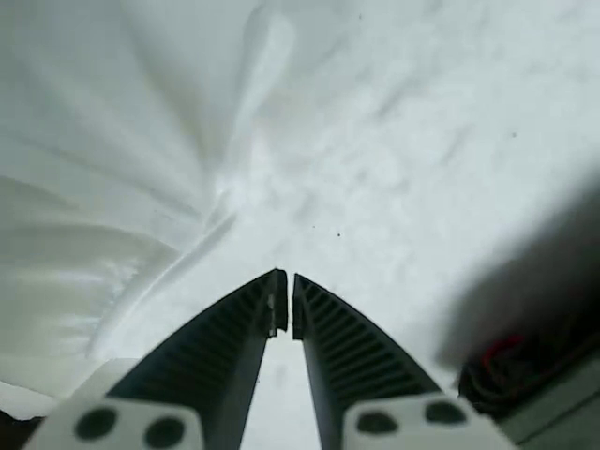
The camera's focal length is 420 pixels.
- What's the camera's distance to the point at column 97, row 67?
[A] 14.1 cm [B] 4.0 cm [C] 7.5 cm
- [A]
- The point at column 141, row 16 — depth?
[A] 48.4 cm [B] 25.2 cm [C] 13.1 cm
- [C]
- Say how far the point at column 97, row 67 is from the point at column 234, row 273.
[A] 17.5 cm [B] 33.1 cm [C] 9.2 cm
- [C]
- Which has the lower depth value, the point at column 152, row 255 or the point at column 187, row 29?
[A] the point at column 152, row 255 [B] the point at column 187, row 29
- [B]
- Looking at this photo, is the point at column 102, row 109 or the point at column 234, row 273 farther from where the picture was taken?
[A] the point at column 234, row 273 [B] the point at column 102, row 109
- [A]
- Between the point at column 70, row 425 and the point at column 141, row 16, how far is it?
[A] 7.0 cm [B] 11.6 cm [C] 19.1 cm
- [B]
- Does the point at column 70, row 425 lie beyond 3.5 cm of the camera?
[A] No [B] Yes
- [B]
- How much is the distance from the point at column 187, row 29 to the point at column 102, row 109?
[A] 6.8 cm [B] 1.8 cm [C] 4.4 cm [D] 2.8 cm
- [C]
